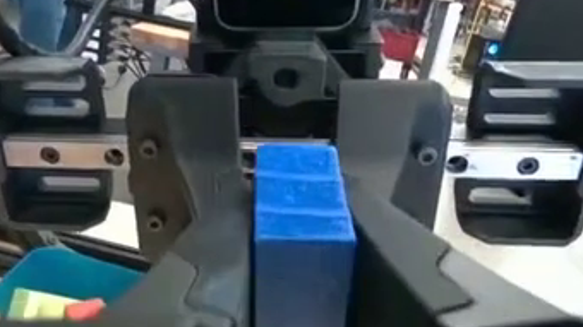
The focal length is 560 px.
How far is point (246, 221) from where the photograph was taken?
0.283 ft

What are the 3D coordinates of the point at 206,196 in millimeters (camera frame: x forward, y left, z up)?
(142, 22, -8)

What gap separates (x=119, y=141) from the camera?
16.2 centimetres

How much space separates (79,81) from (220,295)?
11.3cm

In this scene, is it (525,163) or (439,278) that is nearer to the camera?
(439,278)

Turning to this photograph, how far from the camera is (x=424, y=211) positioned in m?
0.151

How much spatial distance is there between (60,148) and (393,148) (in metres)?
0.096

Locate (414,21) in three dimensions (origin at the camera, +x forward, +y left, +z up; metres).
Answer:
(4.644, -1.003, 1.185)

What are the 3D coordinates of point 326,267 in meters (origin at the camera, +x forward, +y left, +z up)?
(0.086, -0.005, -0.016)

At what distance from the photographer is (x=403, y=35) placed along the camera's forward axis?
4681 mm

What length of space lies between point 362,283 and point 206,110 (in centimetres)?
7.5

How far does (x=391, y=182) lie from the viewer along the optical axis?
144 millimetres

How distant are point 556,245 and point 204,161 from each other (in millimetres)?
120

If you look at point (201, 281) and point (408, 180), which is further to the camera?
point (408, 180)

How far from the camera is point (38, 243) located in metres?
0.503

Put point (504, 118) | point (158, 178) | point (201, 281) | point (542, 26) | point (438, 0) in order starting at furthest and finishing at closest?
point (438, 0) > point (542, 26) > point (504, 118) > point (158, 178) > point (201, 281)

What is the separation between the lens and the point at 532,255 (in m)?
2.786

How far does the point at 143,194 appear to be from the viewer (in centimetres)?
15.2

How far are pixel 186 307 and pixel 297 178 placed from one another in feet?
0.135

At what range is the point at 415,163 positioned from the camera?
149 millimetres

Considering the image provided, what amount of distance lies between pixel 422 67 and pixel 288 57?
469.1cm

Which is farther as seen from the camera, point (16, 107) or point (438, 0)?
point (438, 0)

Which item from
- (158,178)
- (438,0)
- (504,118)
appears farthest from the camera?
(438,0)
